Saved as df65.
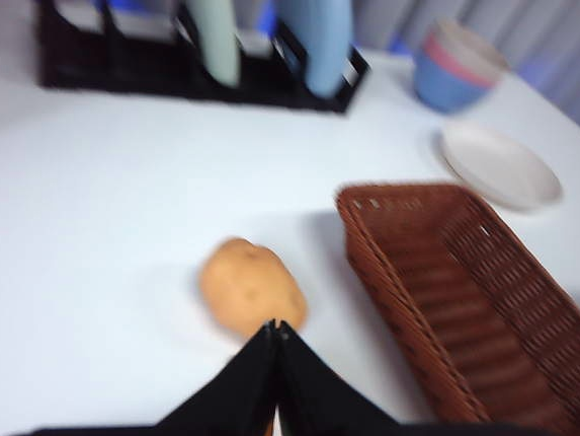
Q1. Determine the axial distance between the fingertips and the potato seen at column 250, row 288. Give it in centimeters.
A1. Approx. 17.8 centimeters.

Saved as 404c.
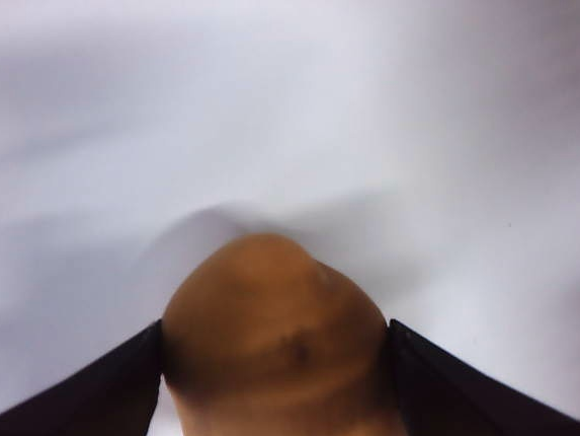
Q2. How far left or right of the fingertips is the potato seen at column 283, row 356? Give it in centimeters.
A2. About 0.2 centimeters to the right, I think.

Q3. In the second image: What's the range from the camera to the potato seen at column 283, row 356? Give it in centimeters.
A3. Approximately 11.1 centimeters.

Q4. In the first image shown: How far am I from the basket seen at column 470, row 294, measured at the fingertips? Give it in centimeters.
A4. The fingertips are 36.9 centimeters from the basket seen at column 470, row 294.

